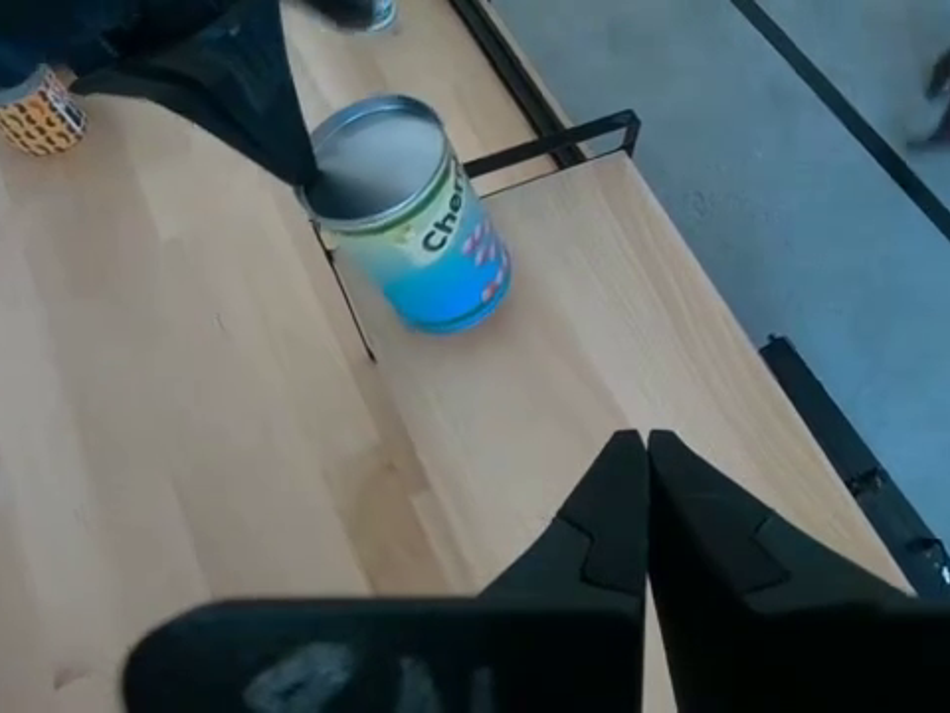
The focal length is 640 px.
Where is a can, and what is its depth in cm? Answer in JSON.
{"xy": [390, 201], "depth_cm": 26.1}
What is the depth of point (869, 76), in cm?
189.8
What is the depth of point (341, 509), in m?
0.45
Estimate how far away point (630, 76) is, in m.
1.81
